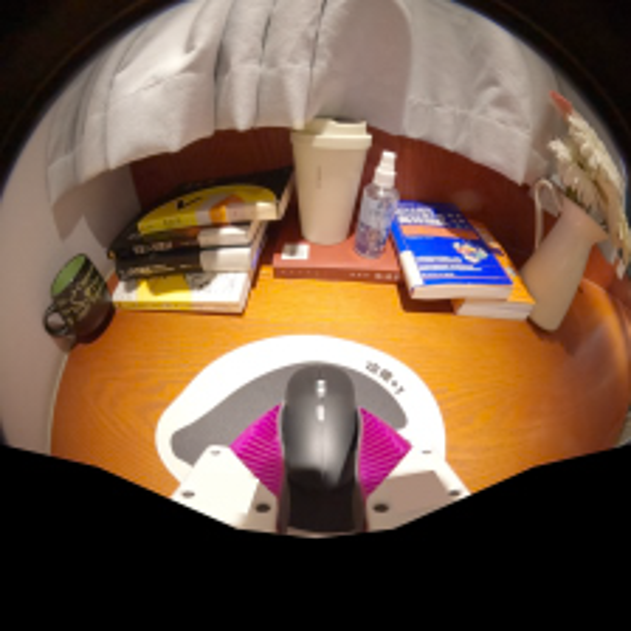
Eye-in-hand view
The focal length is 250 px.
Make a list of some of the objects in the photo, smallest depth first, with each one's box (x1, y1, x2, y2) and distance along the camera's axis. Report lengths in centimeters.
1. white gray mouse pad: [172, 363, 406, 465], 19.0 cm
2. white travel cup: [290, 118, 372, 245], 21.3 cm
3. clear spray bottle: [355, 152, 400, 259], 24.8 cm
4. orange book: [451, 220, 535, 321], 25.3 cm
5. yellow black book: [138, 166, 293, 234], 26.7 cm
6. blue book: [392, 200, 513, 299], 27.6 cm
7. red book: [273, 208, 403, 285], 30.5 cm

